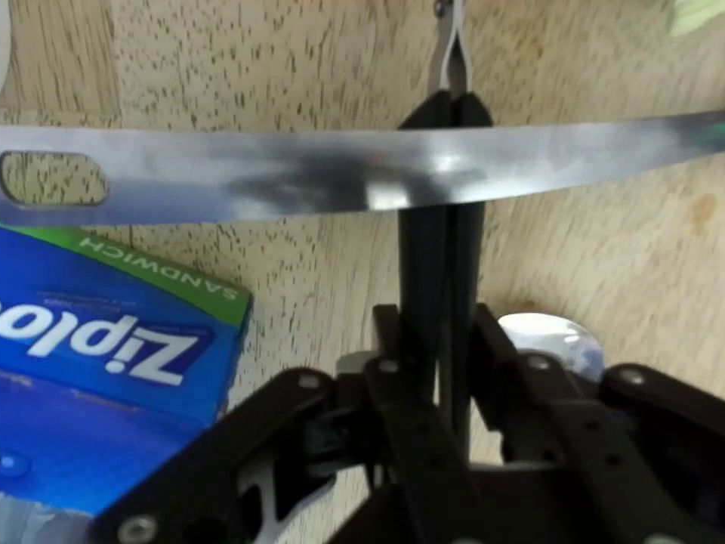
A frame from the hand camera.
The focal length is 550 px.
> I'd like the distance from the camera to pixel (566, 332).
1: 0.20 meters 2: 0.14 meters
1
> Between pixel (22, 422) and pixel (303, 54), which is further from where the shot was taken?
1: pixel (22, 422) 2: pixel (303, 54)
2
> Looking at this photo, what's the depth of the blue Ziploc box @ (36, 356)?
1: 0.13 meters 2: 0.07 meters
1
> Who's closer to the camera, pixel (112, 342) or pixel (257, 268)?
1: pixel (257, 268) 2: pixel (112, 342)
2
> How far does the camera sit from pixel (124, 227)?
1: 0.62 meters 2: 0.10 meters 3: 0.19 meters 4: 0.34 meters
3
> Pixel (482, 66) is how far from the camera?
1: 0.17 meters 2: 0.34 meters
1
